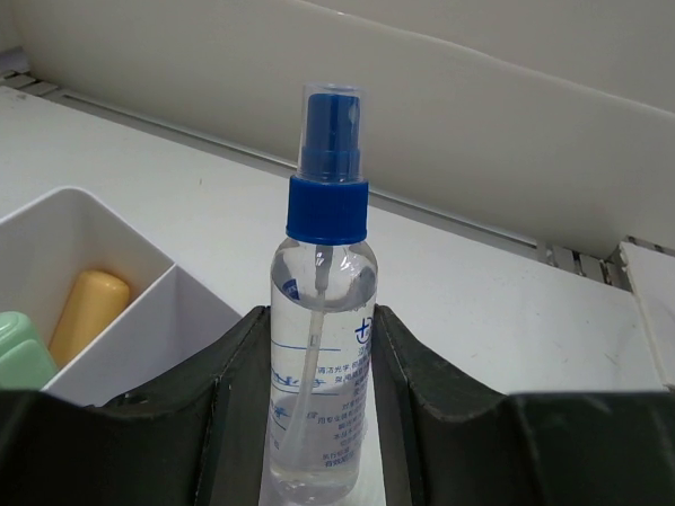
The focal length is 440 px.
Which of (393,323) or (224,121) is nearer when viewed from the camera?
(393,323)

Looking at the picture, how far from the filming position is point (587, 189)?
449mm

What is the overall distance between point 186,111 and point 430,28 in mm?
290

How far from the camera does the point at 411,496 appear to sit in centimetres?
6.7

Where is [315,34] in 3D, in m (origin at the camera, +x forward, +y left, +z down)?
(0.434, 0.021, -0.213)

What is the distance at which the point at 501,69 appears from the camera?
40.7 centimetres

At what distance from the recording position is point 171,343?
7.82 inches

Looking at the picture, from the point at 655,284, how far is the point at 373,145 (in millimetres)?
314

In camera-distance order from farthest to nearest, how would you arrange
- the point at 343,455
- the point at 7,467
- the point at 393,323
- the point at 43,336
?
1. the point at 43,336
2. the point at 343,455
3. the point at 393,323
4. the point at 7,467

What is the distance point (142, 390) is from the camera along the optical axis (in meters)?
0.079

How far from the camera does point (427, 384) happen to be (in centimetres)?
8.0

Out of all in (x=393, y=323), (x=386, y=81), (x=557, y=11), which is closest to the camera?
(x=393, y=323)

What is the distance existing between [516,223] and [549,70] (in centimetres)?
16.0

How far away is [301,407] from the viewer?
5.11 inches

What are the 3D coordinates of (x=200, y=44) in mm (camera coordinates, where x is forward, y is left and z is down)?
(472, 145, -221)

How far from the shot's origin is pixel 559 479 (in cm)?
3.0

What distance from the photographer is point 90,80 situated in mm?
536

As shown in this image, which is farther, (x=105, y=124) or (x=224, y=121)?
(x=224, y=121)

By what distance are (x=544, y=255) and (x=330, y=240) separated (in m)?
0.410

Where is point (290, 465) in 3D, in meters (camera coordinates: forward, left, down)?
(0.140, 0.015, 0.069)

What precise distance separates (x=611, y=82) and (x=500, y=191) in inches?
5.36

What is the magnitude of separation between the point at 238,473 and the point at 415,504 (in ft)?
0.134

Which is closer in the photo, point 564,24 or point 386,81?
point 564,24
